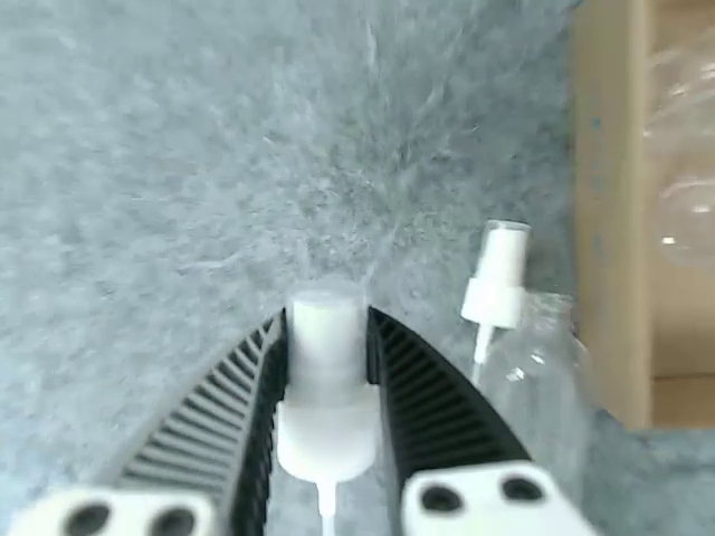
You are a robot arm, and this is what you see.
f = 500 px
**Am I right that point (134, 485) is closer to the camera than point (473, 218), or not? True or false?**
true

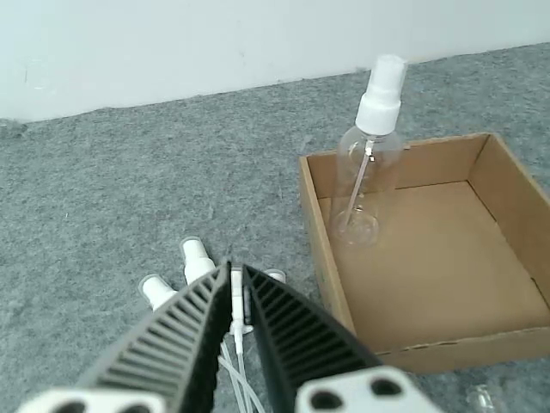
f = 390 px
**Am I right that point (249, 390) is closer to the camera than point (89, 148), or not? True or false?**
true

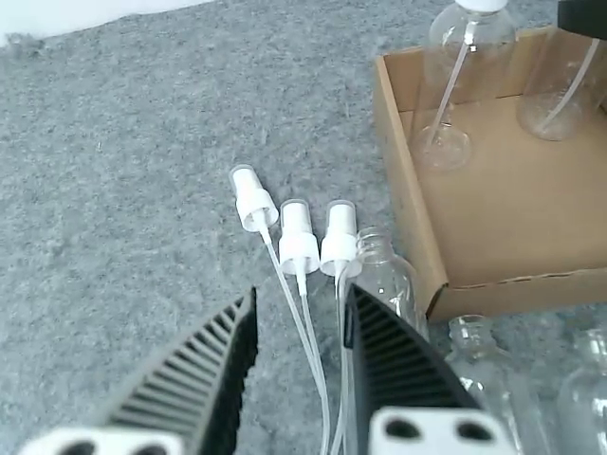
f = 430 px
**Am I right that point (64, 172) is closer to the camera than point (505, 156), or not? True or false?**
false

